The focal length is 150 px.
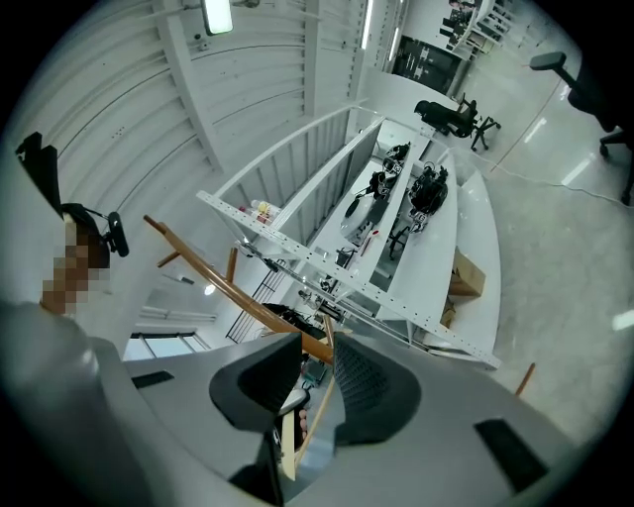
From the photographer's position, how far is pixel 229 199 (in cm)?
79.2

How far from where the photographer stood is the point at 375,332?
69.86 inches

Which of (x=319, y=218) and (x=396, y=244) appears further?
(x=396, y=244)

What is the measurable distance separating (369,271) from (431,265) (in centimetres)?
48.2

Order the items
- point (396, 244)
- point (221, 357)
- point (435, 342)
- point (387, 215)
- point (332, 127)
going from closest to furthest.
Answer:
point (221, 357) → point (387, 215) → point (435, 342) → point (332, 127) → point (396, 244)

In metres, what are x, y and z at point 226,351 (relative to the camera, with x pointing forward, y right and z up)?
(0.064, -0.048, -0.050)

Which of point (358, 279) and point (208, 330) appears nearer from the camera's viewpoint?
point (358, 279)

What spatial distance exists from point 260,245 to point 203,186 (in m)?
1.185

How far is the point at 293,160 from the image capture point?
1135mm

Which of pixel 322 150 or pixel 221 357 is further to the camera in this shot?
pixel 322 150

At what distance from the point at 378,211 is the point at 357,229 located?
0.307 metres

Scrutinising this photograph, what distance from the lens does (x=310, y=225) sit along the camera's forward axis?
1125mm

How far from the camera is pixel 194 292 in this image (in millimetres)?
3966

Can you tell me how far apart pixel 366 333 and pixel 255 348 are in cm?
237.8

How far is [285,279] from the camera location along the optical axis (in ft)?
19.050

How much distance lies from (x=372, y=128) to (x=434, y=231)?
1.077 meters

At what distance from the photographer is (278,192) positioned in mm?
1216

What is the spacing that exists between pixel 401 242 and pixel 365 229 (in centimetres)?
164.1

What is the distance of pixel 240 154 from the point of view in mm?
1537

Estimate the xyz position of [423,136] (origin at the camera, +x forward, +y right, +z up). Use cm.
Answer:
(123.9, 123.3, 138.7)

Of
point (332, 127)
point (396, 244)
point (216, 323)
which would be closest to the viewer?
point (332, 127)

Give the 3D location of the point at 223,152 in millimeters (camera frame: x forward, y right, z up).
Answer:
(1314, -1045, 1145)

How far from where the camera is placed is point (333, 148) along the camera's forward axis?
1639mm
